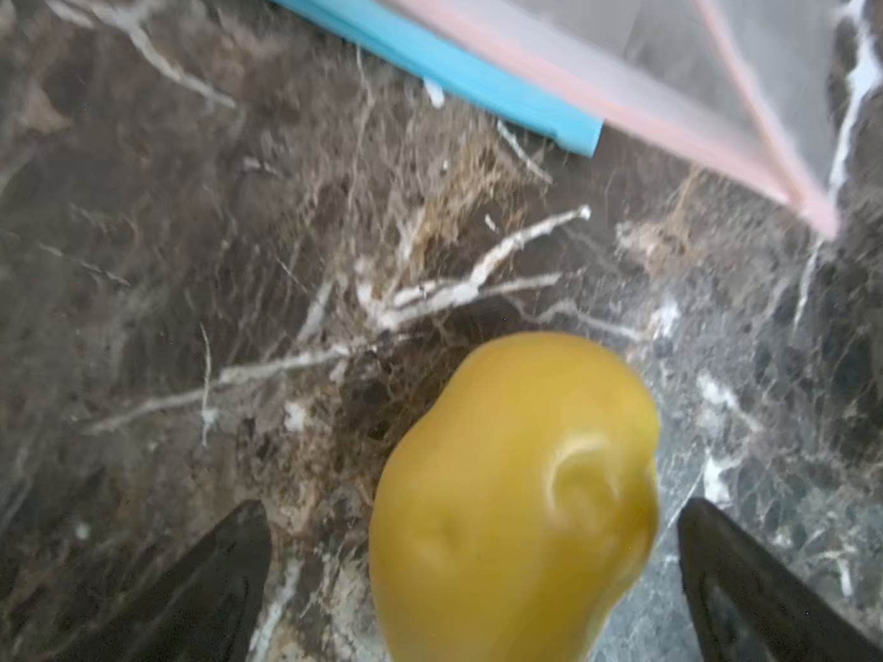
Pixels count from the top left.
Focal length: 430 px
Q1. I'd like the distance from the camera to the smooth yellow potato.
A1. Maybe 0.094 metres.

Q2. what sideways move puts the gripper in line with the smooth yellow potato?
A2. Roughly 0.009 metres to the right for the smooth yellow potato.

Q3. Seen from my wrist camera, is the smooth yellow potato above or below my line, and how far?
A3. 0.004 metres up in the tool frame.

